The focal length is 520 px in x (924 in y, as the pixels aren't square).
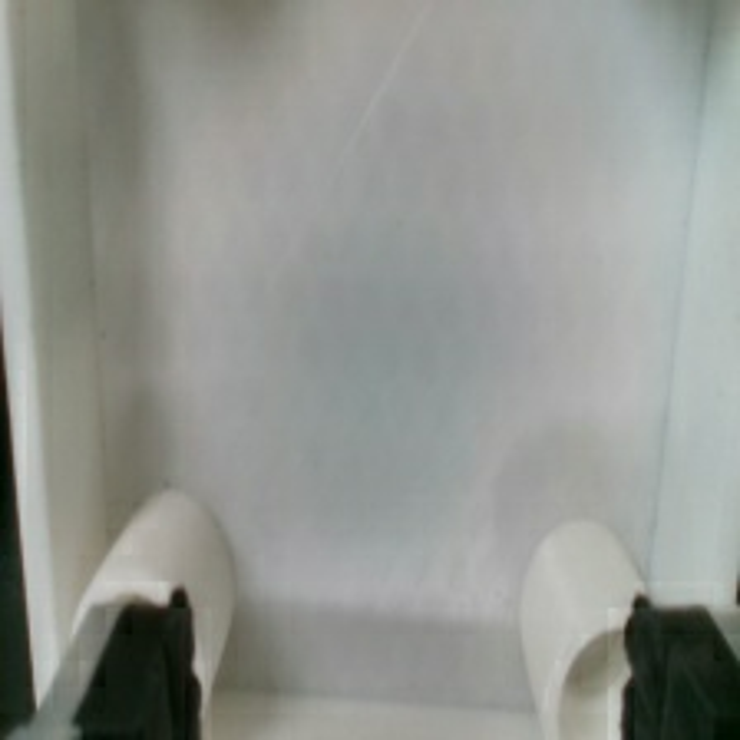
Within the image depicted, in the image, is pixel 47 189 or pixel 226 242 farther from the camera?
pixel 226 242

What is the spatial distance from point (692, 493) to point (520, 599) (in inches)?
1.87

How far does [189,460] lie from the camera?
146 millimetres

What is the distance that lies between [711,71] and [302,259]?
10.5 centimetres

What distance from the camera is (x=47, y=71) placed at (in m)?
0.11

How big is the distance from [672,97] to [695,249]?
0.074 ft

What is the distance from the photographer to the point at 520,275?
13.7cm

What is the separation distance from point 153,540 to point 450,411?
0.255 feet

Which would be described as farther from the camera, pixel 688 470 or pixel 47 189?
pixel 688 470

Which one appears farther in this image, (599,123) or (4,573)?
(4,573)

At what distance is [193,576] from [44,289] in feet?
0.16

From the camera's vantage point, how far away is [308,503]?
5.83 inches

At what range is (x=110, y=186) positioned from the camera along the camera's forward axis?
0.13 metres

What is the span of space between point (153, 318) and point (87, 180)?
0.081ft

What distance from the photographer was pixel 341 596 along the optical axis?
153 mm

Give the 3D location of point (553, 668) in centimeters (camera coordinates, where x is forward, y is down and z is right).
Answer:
(12.9, 4.2, 4.4)

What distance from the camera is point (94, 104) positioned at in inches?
5.11

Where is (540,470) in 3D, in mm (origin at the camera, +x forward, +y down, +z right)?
(146, 17, 46)

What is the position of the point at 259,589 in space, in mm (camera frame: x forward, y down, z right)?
(153, 37, -34)

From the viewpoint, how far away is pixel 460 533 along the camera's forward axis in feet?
0.49

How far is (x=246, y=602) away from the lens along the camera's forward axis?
15.3cm
